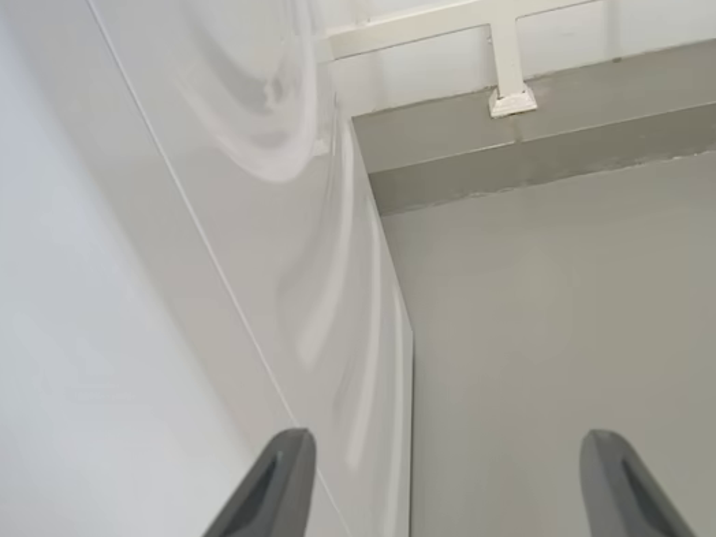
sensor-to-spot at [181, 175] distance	256 mm.
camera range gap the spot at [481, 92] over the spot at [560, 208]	139 mm.
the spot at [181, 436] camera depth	260 mm.
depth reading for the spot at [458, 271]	855 mm.
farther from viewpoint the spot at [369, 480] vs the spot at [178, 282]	The spot at [369, 480].
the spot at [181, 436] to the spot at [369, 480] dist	206 mm.
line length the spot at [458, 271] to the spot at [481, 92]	346 mm.
